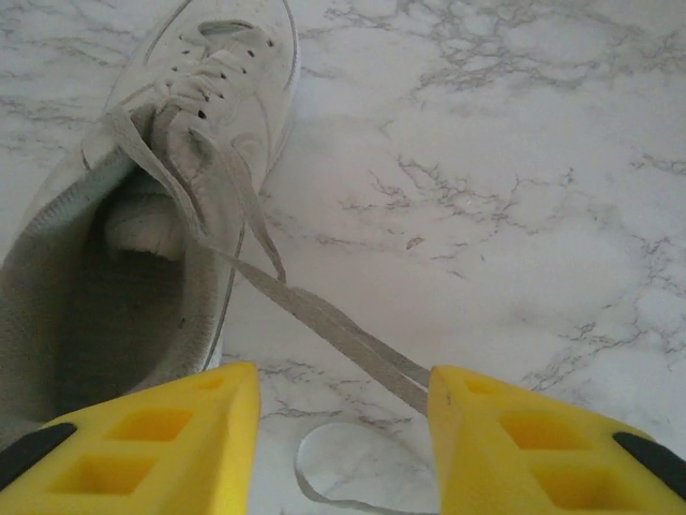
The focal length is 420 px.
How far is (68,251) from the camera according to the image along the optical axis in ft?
0.465

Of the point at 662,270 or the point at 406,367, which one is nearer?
the point at 406,367

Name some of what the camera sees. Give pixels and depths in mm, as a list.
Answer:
- white sneaker [214,97]: 170 mm

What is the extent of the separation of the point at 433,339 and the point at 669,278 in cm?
20.5

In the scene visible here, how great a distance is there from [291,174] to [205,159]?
0.123 metres

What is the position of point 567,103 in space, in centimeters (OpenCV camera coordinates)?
(19.2, -12.9, 35.4)

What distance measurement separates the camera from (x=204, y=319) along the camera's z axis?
5.47 inches

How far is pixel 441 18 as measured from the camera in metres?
0.352

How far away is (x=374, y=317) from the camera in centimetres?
24.4

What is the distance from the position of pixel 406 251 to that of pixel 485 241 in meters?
0.059

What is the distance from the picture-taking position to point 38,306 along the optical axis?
0.433 feet

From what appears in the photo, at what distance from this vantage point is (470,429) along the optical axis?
0.067 meters

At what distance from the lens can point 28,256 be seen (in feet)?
0.431

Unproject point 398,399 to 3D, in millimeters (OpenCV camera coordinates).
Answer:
(31, 79, 231)

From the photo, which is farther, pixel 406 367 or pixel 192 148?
pixel 406 367

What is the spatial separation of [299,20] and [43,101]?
180 mm

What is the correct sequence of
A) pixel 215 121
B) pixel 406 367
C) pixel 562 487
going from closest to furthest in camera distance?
pixel 562 487 < pixel 215 121 < pixel 406 367

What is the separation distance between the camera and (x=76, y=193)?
0.136 m
